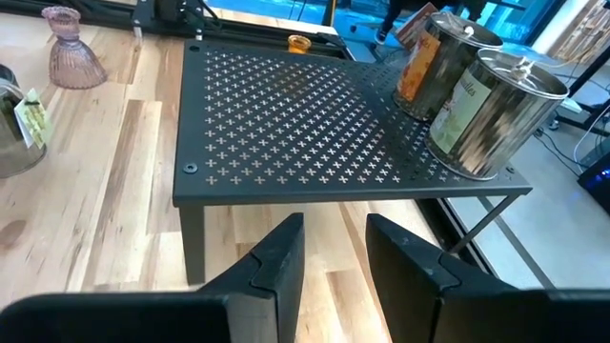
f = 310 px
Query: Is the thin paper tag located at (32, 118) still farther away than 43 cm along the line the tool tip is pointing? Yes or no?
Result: No.
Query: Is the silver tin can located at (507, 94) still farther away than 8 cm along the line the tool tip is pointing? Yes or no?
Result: Yes.
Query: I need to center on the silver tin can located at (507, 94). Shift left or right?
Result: Right.
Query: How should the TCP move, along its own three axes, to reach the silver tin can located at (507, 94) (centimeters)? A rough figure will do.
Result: 14 cm to the right; 3 cm up; 14 cm forward.
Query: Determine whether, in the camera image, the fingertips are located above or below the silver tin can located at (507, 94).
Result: Below.
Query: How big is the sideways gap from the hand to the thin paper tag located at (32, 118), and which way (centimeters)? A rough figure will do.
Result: 29 cm to the left.
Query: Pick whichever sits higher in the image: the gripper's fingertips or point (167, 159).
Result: Point (167, 159).
